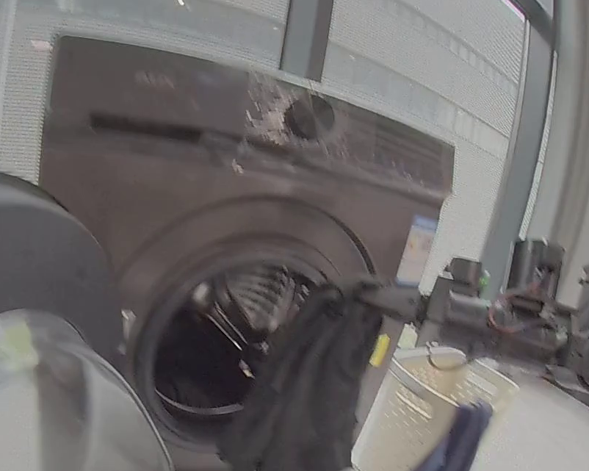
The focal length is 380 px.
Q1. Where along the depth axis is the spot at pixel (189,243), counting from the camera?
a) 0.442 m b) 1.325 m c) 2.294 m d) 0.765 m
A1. a

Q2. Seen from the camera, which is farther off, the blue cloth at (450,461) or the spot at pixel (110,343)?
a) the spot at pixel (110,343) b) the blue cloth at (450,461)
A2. b

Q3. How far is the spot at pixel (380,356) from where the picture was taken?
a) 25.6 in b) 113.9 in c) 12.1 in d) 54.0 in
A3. a

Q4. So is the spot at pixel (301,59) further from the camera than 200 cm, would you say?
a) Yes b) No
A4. b

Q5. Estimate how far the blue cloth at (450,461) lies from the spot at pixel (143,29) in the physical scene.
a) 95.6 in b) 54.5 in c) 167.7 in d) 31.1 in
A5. b

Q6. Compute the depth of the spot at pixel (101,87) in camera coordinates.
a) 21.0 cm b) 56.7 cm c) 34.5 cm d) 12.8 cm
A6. c

